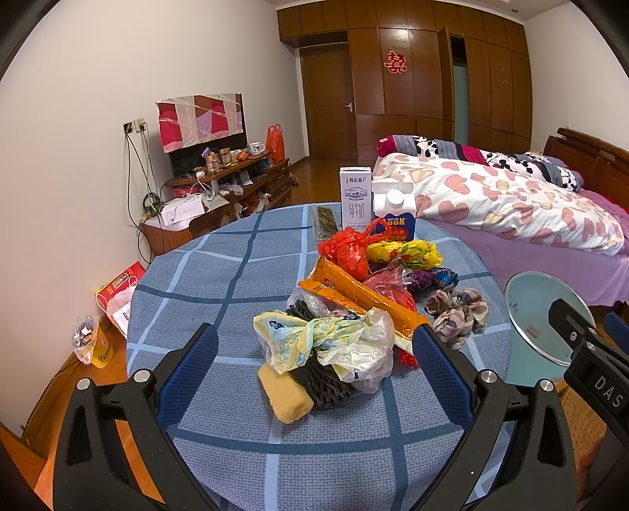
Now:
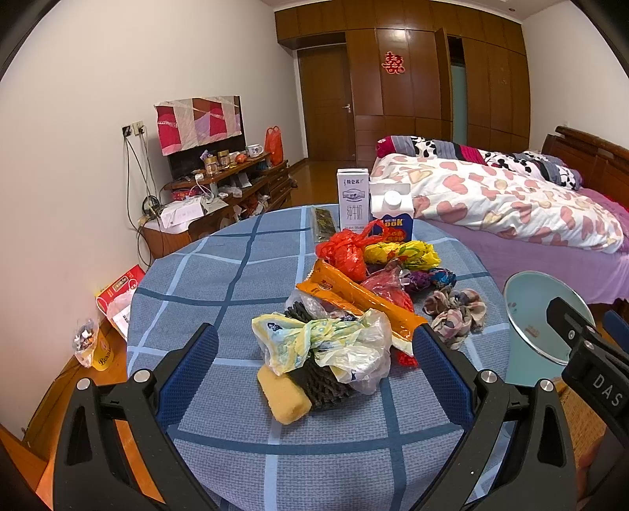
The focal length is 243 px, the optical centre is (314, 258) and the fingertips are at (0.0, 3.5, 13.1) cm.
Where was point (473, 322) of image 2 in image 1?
[475, 322]
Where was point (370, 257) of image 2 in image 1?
[372, 255]
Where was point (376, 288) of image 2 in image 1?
[378, 286]
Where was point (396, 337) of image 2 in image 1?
[398, 336]
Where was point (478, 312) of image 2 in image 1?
[480, 312]
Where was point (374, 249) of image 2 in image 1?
[376, 248]
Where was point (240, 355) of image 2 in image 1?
[240, 353]
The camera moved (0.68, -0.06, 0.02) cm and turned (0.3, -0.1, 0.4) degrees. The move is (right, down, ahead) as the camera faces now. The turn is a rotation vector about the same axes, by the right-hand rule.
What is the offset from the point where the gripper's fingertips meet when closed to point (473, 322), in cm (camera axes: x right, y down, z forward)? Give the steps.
Same point in image 1: (475, 322)
Lens distortion: too large to triangulate
Depth by eye ≈ 23.6 cm
Right of the camera ≈ 18.7 cm
Down from the camera ≈ 7.6 cm
From the fingertips = (right, down, depth) − fingertips = (18.7, 7.6, 23.6) − (0.0, 3.5, 13.1) = (18.7, 4.1, 10.5) cm
Between the fingers? no
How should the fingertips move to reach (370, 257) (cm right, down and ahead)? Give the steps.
Same point in image 1: (372, 255)
Lens distortion: small
With the camera's turn undone = (372, 255) rotated by (-0.3, 0.1, -0.4) degrees = (372, 256)
Disparity in x = 372 − 370 = 2 px, too small to triangulate
Depth by eye ≈ 32.4 cm
Right of the camera = (x − centre x) × depth / focal length = (370 − 314) × 32.4 / 243 = 7.5 cm
Down from the camera = (y − centre y) × depth / focal length = (257 − 258) × 32.4 / 243 = -0.1 cm
From the fingertips = (right, down, depth) − fingertips = (7.5, -0.1, 32.4) − (0.0, 3.5, 13.1) = (7.5, -3.6, 19.3) cm
Between the fingers? no
